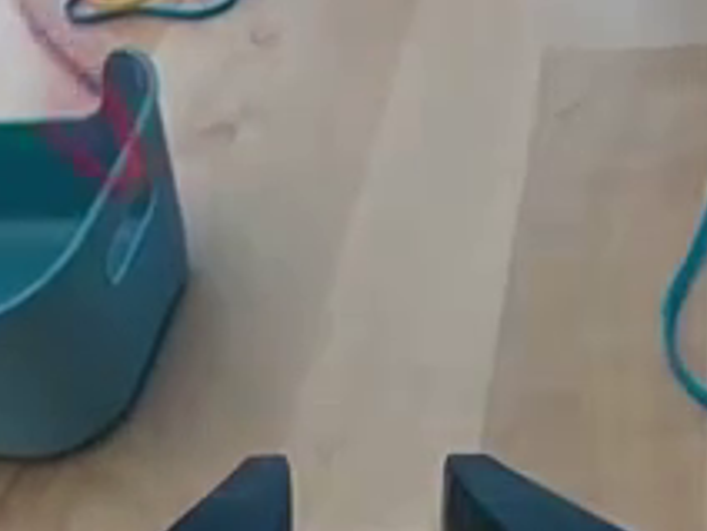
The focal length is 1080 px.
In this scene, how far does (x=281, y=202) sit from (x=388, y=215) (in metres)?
0.034

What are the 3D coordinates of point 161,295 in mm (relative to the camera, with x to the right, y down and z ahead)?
(-50, 8, 278)

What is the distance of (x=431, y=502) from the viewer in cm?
23.6

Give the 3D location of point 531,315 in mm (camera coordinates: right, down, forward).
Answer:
(43, 13, 269)

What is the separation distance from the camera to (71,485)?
257 mm

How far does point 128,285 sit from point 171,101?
5.19 inches

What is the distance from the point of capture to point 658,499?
22.6cm

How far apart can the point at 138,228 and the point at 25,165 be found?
2.90 inches

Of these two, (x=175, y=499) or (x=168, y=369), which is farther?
(x=168, y=369)

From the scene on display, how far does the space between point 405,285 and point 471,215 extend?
0.030 m

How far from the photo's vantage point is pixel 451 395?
0.256 meters

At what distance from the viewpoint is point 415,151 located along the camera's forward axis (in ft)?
1.065

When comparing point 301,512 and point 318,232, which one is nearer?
point 301,512

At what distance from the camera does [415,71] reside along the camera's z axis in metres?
0.353

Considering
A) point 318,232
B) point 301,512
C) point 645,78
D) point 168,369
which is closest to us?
point 301,512

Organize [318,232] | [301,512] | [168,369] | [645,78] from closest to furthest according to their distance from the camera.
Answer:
[301,512] → [168,369] → [318,232] → [645,78]

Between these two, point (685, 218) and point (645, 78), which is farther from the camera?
point (645, 78)

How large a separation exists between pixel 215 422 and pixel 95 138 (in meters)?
0.092

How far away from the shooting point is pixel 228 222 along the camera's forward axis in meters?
0.318

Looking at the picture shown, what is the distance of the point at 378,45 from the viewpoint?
1.208 ft

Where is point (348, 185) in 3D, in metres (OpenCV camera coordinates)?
(-0.002, -0.023, 0.319)

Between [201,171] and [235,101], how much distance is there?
0.037m

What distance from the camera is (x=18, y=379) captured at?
0.233 m
